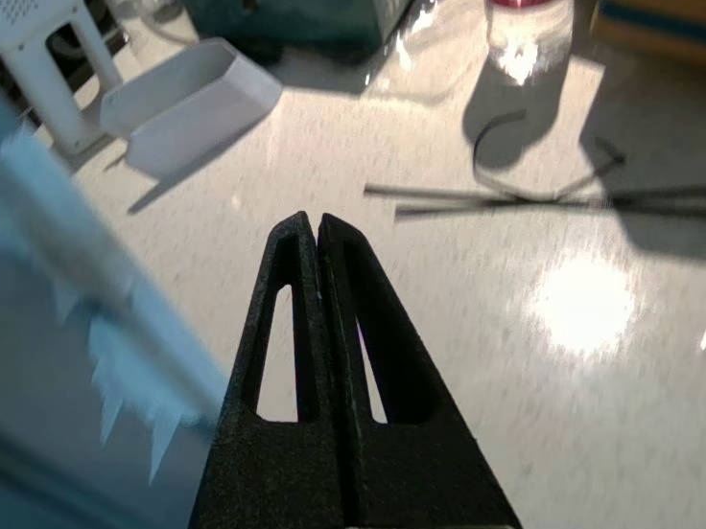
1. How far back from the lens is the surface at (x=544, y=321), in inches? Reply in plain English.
Relative to the camera, the surface at (x=544, y=321) sits at a depth of 16.4 inches.
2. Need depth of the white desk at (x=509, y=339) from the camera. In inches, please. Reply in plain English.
The z-distance from the camera to the white desk at (x=509, y=339) is 16.3 inches.
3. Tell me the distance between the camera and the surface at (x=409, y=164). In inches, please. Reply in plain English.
The distance between the lens and the surface at (x=409, y=164) is 20.5 inches.
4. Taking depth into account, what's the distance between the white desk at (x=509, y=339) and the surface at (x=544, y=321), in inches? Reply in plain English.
The vector from the white desk at (x=509, y=339) to the surface at (x=544, y=321) has a length of 1.0 inches.
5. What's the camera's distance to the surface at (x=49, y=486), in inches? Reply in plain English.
The range from the camera to the surface at (x=49, y=486) is 7.0 inches.
